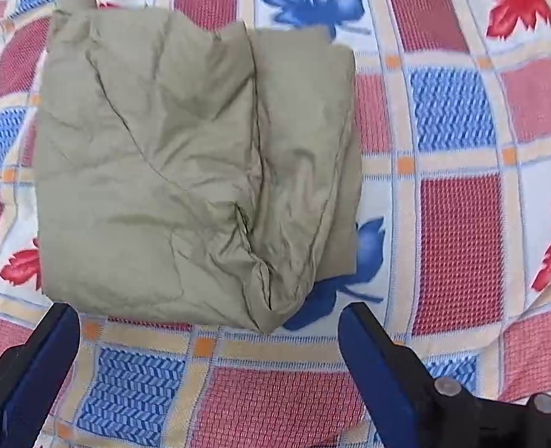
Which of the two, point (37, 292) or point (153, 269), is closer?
point (153, 269)

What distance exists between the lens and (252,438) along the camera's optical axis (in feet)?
1.008

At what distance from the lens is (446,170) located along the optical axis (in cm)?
36.7

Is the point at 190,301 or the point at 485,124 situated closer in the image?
the point at 190,301

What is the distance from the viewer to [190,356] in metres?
0.348

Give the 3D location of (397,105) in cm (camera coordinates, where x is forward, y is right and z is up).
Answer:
(38.9, 13.6, 12.5)

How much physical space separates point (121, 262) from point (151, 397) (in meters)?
0.150

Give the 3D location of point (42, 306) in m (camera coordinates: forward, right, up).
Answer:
(0.379, -0.265, -0.099)

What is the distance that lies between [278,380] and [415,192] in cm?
22.1

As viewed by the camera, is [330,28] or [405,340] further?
[330,28]

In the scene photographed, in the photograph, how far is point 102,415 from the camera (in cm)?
32.6

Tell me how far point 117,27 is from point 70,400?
380 millimetres

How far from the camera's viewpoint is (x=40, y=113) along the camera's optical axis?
0.322m

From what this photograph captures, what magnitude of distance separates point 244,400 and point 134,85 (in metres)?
0.291

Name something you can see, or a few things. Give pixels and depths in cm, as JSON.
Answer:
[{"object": "bedspread", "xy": [498, 107], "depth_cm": 36.9}]

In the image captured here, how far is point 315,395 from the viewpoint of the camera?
31.9 centimetres

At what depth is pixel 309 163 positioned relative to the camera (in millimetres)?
283

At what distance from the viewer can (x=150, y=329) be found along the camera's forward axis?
360 millimetres
